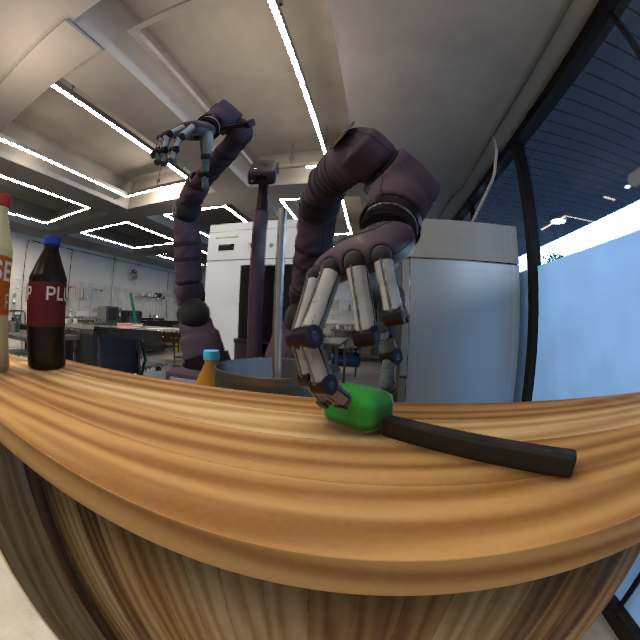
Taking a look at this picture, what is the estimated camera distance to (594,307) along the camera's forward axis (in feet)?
3.27

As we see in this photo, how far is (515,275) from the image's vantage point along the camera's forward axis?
5.546ft

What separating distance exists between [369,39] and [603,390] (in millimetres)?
1928

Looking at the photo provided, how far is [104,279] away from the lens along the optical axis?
568.2 centimetres

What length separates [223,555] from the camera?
101mm

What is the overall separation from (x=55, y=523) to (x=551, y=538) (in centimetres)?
72.3

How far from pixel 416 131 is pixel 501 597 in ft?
7.64

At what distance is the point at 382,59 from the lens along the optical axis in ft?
3.71

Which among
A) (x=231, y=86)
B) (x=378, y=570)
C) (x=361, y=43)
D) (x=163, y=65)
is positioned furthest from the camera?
(x=231, y=86)

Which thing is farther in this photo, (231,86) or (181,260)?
(231,86)

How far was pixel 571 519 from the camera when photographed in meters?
0.09

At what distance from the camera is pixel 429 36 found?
35.93 inches

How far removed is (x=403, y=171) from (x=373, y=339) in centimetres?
20.8

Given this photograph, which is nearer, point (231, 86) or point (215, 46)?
point (215, 46)

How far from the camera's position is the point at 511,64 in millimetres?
937

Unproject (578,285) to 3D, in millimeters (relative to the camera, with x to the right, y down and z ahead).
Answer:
(1293, -173, 1125)

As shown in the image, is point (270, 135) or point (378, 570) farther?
point (270, 135)

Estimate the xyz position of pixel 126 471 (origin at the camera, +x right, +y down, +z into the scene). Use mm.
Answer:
(-112, 88, 136)

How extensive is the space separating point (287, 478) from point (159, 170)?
3.90 m

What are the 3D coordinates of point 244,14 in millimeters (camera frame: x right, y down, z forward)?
(-430, -1741, 1061)

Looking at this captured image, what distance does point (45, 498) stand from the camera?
0.33m

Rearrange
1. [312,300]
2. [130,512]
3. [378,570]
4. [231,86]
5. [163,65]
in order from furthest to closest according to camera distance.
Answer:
[231,86] > [163,65] > [312,300] > [130,512] > [378,570]

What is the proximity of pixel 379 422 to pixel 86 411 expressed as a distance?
0.26 metres
